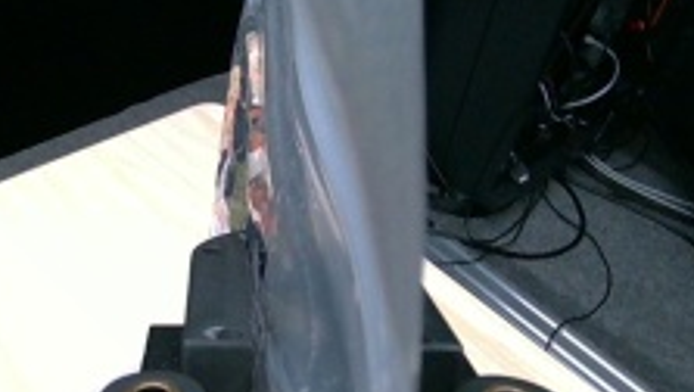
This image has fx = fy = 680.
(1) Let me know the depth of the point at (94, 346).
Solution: 38.5 centimetres, roughly.
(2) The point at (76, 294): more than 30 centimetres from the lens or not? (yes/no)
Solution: yes
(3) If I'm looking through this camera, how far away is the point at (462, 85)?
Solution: 140.2 centimetres, roughly.
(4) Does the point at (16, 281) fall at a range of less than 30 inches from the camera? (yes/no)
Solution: yes
